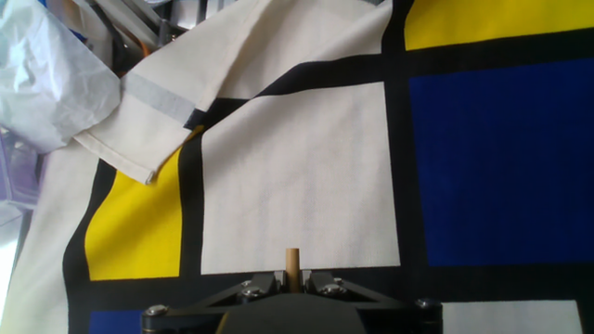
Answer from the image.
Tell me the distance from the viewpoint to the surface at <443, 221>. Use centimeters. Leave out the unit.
32.7

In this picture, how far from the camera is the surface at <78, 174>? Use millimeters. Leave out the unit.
388

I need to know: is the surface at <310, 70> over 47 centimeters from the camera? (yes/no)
no

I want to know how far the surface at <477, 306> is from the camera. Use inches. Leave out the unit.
12.1

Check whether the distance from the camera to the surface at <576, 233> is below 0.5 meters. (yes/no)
yes

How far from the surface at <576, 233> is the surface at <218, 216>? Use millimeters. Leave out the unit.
278

